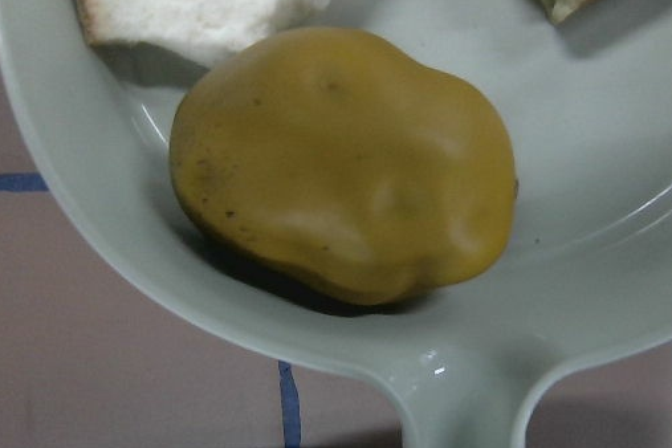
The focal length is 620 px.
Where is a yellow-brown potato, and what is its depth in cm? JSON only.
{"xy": [346, 163], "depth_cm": 14.2}
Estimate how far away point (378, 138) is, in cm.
14.2
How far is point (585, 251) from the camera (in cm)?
19.2
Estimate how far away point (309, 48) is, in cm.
14.5
